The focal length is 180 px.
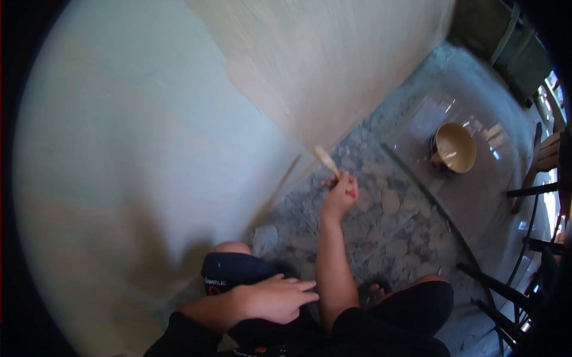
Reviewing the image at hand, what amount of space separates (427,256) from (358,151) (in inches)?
19.33

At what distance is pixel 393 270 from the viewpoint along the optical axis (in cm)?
53.0

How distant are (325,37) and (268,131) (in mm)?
205

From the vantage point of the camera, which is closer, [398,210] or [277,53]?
[277,53]

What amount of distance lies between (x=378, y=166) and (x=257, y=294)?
1.898 ft

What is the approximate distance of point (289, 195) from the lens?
700 millimetres

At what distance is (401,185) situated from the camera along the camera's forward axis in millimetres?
581

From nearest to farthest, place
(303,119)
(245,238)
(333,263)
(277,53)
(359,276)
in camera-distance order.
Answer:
(277,53), (333,263), (303,119), (359,276), (245,238)

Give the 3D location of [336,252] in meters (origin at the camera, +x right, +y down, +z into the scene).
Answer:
(0.096, 0.174, 0.370)

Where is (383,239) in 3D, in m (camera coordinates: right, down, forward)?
(0.324, 0.236, 0.570)

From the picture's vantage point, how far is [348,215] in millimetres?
623

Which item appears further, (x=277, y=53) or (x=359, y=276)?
(x=359, y=276)

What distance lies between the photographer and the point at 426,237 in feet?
1.680

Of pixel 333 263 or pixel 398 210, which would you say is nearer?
pixel 333 263

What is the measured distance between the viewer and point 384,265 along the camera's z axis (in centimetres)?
54.8

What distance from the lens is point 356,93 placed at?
482 millimetres

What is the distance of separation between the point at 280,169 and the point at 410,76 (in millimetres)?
706

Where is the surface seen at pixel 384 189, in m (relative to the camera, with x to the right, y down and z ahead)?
(0.327, 0.056, 0.595)

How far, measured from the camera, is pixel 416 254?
513mm

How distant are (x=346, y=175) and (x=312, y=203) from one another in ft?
0.936

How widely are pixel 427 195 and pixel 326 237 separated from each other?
1.476ft

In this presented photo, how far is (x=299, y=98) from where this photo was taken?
33.4 centimetres

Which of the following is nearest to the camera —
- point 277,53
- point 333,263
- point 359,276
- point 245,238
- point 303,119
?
point 277,53
